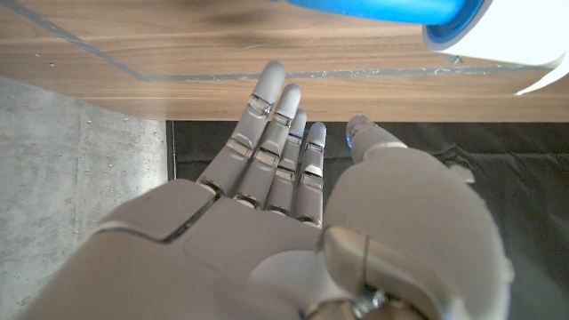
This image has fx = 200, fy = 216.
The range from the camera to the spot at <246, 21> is 173 millimetres.
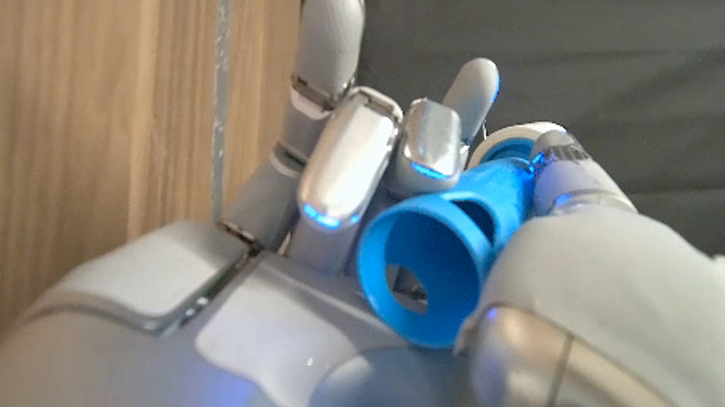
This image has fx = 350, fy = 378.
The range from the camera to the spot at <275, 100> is 369 millimetres.
